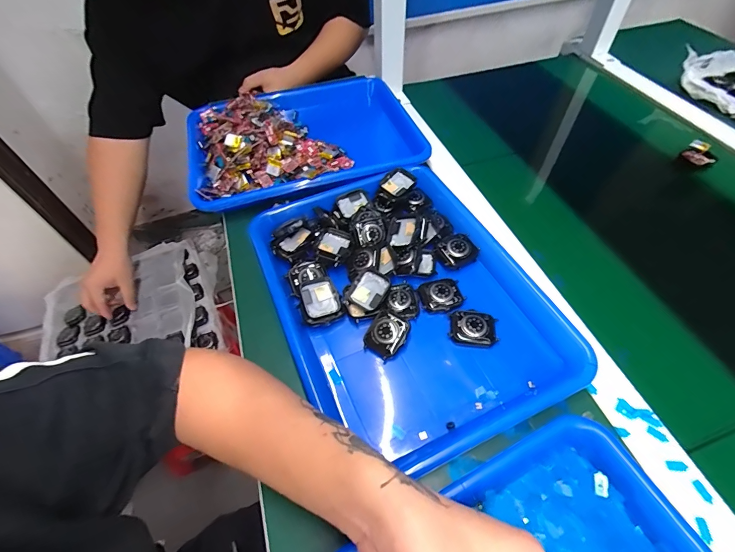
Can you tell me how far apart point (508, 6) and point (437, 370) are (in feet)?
3.967

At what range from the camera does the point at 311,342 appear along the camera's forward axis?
1.188 feet

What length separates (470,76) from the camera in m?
0.703

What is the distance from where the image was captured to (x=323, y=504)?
0.226 meters

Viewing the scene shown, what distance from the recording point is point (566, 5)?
109.8 centimetres

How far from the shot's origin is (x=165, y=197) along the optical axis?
1271mm

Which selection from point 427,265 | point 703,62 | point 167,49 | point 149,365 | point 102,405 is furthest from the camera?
point 167,49

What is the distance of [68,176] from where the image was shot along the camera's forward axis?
1.103 m

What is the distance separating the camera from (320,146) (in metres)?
0.513

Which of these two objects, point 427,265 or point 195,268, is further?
point 195,268

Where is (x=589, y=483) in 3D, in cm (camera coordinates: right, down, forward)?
(17.5, 16.3, 28.4)

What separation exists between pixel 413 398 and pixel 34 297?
1.272 metres

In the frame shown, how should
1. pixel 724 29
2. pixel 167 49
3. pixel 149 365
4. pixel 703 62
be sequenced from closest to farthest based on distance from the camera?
1. pixel 149 365
2. pixel 703 62
3. pixel 167 49
4. pixel 724 29

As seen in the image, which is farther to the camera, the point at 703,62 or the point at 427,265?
the point at 703,62

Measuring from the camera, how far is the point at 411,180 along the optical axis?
1.545ft

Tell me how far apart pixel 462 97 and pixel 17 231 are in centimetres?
118.1

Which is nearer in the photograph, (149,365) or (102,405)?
(102,405)

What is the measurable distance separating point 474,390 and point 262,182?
373 mm

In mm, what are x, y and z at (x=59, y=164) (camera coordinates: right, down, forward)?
(-908, -329, 1063)

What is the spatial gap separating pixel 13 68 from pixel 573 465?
49.94 inches

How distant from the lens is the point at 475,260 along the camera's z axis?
40.8cm

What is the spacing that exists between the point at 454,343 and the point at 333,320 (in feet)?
0.410

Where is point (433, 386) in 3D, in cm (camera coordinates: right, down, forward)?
(6.1, 10.3, 33.7)
